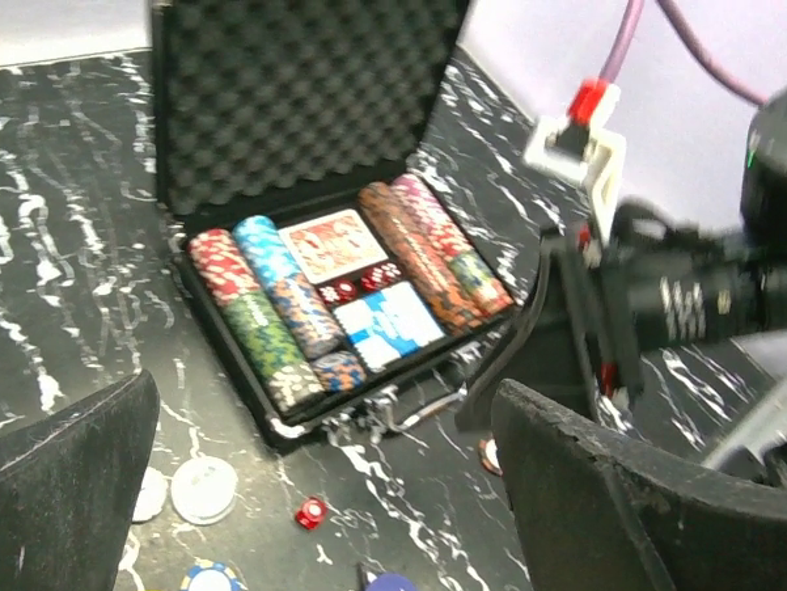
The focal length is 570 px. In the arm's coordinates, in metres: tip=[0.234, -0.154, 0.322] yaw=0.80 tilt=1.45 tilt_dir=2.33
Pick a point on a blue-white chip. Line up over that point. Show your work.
Blue-white chip: pixel (210, 583)
Spot straight below the gripper: (190, 569)
Gap right in the image ≈ 0.015 m
Gap up in the image ≈ -0.009 m
Image right, in the arm's axes = (cos(yaw), sin(yaw)) = (cos(0.80), sin(0.80)) = (0.697, 0.717)
Image up, in the arm's axes = (-sin(yaw), cos(yaw)) = (-0.717, 0.697)
Move = gap right * image right + gap up * image up = 0.015 * (0.697, 0.717) + (-0.009) * (-0.717, 0.697) = (0.017, 0.004) m
Target = tip + move = (0.234, -0.154) + (0.017, 0.004) = (0.251, -0.150) m
Length of the move = sqrt(0.017^2 + 0.004^2) = 0.017 m
Lined up before moving (within 0.02 m)? 0.017 < 0.02, so yes
